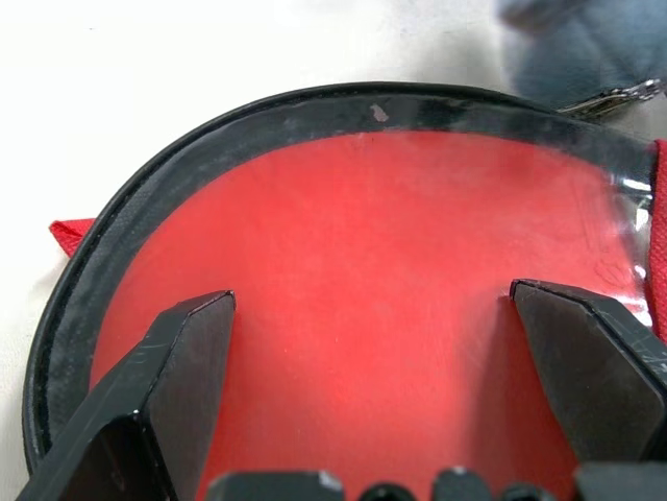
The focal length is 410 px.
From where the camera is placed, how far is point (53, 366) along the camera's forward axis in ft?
0.30

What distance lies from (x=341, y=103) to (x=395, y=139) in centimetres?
2.2

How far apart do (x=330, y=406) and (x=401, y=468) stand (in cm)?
2.0

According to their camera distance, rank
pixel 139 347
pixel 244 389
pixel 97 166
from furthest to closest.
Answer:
1. pixel 97 166
2. pixel 244 389
3. pixel 139 347

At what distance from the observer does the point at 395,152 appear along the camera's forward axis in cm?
12.7

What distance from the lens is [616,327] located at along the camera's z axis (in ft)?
0.23

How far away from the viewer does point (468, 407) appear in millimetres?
93

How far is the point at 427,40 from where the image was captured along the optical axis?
17.3cm

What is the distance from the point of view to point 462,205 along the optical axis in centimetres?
11.8

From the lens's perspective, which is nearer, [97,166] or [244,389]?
[244,389]

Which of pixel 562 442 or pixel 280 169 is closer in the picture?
pixel 562 442

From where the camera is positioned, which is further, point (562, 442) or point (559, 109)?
point (559, 109)

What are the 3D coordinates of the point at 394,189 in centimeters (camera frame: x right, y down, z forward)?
(1.8, -1.8, 12.1)

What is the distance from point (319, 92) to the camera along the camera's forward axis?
0.438 feet

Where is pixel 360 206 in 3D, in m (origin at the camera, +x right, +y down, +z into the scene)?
(0.007, -0.013, 0.119)

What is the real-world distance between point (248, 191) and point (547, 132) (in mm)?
94

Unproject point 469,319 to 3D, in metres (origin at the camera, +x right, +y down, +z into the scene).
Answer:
(0.034, 0.017, 0.103)

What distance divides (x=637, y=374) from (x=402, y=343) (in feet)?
0.16

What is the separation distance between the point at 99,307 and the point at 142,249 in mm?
18

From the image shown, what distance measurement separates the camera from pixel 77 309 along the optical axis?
98 millimetres

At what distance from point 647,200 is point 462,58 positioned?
0.09m

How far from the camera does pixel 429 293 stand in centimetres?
10.6

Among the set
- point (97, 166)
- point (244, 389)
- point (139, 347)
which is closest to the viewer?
point (139, 347)
